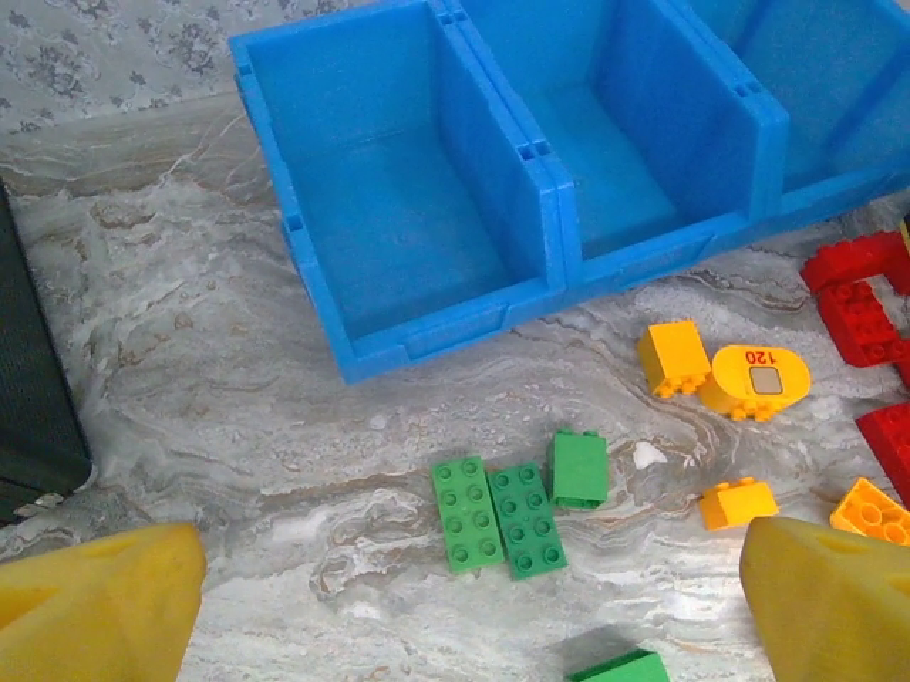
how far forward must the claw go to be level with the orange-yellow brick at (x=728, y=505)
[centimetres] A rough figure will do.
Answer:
18 centimetres
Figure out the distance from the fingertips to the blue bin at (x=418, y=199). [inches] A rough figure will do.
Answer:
16 inches
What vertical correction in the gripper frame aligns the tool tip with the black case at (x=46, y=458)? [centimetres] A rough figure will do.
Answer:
down by 12 centimetres
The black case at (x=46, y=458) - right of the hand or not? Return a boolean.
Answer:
false
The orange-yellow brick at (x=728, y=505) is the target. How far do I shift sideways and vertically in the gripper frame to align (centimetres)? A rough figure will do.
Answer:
right by 15 centimetres, then down by 15 centimetres
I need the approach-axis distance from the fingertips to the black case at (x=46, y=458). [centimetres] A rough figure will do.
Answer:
17 centimetres
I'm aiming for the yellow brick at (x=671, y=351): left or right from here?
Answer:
right
